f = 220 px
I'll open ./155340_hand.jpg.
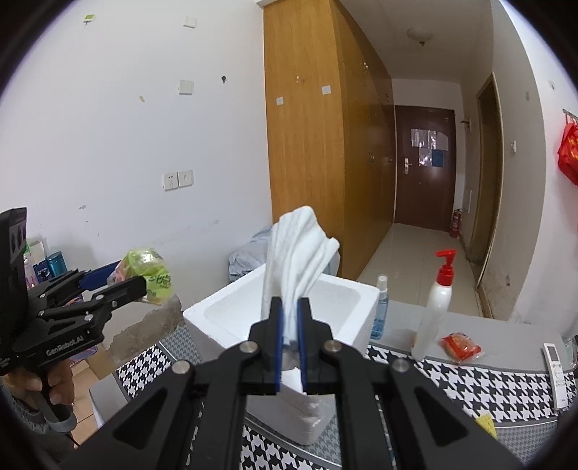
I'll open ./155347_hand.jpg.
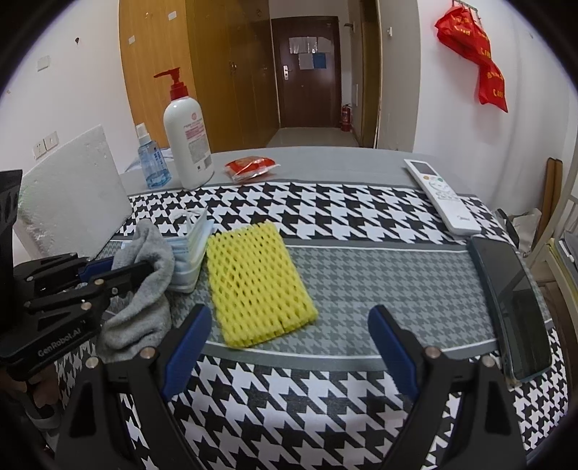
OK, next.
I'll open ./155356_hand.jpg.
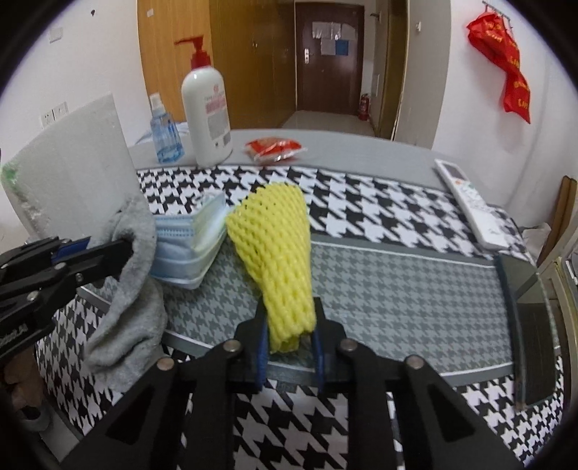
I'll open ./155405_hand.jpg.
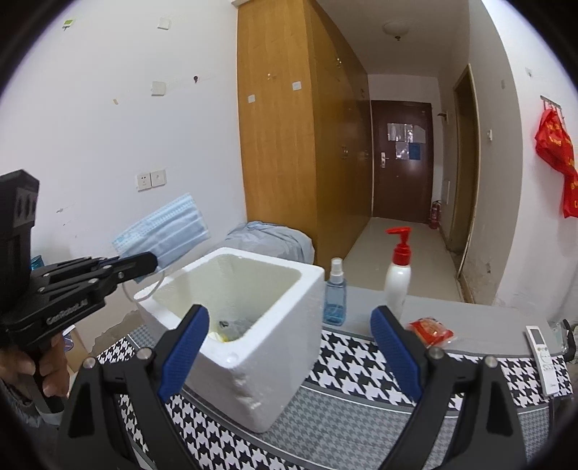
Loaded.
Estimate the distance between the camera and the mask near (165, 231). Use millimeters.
Approximately 174mm.

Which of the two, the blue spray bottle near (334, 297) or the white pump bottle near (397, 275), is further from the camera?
The blue spray bottle.

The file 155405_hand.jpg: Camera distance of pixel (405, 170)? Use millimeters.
Approximately 3119mm.

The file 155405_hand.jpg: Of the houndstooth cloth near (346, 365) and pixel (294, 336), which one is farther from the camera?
The houndstooth cloth near (346, 365).

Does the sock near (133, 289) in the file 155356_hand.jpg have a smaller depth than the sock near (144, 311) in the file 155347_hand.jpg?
Yes.

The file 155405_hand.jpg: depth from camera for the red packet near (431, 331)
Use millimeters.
Approximately 306mm.

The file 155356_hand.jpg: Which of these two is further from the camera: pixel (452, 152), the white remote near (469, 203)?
Pixel (452, 152).

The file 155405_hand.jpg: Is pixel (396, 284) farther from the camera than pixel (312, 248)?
No.

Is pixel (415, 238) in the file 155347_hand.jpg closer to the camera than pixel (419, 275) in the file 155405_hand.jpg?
Yes.

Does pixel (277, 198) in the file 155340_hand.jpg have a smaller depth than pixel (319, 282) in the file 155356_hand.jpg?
No.

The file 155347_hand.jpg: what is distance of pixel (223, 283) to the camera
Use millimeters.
Approximately 166mm.

